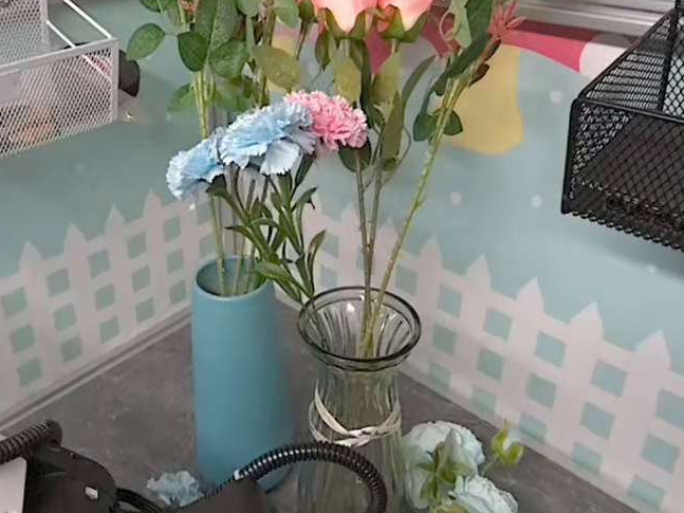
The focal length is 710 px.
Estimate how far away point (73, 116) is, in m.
0.661
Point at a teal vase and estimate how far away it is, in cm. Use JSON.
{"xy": [235, 323], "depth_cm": 61.5}
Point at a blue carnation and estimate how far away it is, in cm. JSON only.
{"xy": [192, 168], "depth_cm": 55.2}
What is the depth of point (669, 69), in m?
0.532
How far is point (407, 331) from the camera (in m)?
0.577
